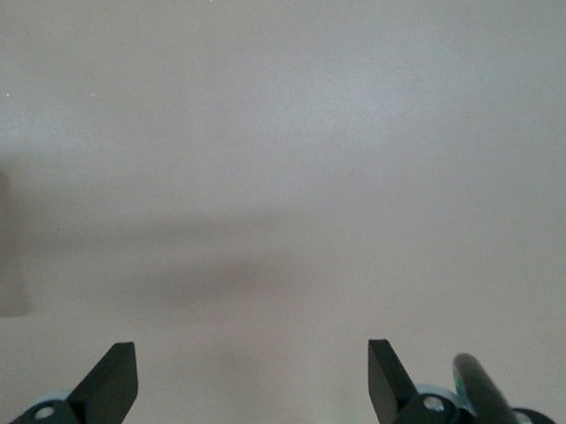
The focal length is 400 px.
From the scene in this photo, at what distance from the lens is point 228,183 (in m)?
0.637

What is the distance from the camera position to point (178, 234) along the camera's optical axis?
65.1 centimetres

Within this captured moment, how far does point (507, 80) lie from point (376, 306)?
413 millimetres

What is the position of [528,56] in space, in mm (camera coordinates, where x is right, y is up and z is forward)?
(376, 239, 597)

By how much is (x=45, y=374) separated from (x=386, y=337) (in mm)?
604

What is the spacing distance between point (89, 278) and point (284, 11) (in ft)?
1.773

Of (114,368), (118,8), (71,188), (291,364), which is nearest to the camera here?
(114,368)

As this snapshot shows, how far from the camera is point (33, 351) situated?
68.9 centimetres

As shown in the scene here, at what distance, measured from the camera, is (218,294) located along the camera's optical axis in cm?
66.6

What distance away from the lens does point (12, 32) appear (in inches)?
23.81

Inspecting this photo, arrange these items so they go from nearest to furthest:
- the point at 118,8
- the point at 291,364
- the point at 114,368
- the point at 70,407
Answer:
1. the point at 70,407
2. the point at 114,368
3. the point at 118,8
4. the point at 291,364

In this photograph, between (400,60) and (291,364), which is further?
(291,364)

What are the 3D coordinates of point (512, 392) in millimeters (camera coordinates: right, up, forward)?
(395, -312, 683)

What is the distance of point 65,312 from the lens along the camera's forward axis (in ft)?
2.220

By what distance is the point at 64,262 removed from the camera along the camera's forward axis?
2.174ft

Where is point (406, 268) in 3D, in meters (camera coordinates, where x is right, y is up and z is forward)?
(0.204, -0.094, 0.653)

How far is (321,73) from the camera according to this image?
0.607m

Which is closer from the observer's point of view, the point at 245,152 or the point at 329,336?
the point at 245,152

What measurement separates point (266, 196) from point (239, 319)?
0.216m

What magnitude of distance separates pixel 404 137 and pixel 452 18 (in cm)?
19.1

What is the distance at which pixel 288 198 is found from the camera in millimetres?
639

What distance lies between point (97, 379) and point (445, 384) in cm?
69.4

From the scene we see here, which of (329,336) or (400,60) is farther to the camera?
(329,336)
